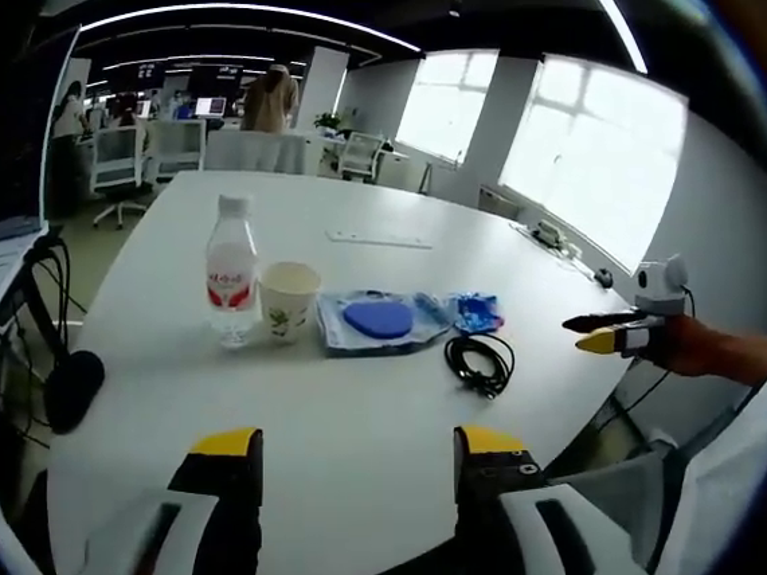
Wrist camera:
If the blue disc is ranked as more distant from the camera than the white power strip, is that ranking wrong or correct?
wrong
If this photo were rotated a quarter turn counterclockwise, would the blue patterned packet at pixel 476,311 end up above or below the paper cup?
above
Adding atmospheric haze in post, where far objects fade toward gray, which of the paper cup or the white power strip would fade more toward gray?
the white power strip
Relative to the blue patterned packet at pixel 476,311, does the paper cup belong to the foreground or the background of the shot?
the foreground
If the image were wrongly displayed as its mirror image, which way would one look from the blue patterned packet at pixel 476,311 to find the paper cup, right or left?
right
